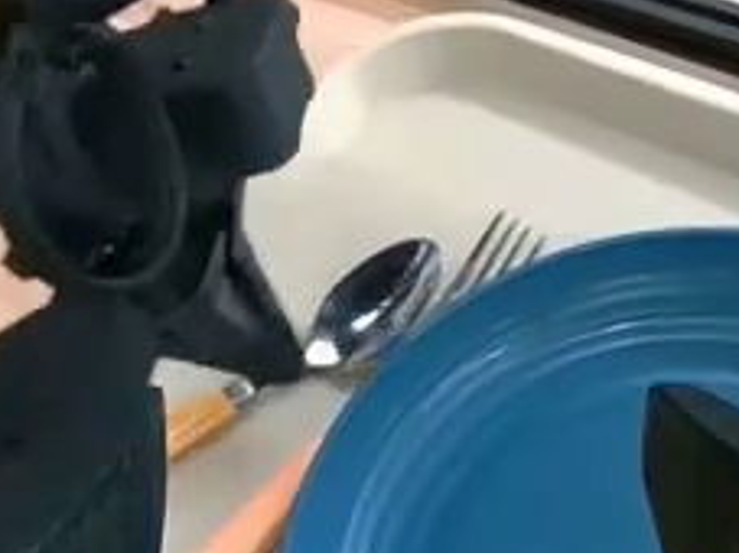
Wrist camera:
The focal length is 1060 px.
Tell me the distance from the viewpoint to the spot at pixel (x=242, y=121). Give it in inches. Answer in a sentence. The z-distance from the camera to the spot at pixel (x=242, y=121) is 12.2in.
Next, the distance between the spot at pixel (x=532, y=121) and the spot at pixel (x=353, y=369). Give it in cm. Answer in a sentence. Measured point to point, the spot at pixel (x=532, y=121) and the spot at pixel (x=353, y=369) are 13.2cm apart.
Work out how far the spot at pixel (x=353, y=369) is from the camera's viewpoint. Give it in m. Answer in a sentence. The z-distance from the camera to the spot at pixel (x=353, y=369) is 0.404m.
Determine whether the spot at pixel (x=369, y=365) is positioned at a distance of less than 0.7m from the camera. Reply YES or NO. YES.
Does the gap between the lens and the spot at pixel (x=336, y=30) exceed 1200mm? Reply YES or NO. NO.
